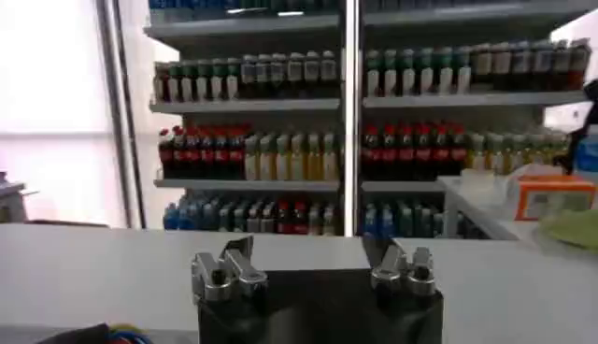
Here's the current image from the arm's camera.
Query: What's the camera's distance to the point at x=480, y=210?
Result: 792mm.
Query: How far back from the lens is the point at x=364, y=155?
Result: 1326mm.
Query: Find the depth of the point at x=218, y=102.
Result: 1393mm.
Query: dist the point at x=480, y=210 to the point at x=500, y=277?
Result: 349mm.
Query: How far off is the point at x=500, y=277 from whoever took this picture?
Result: 484mm.
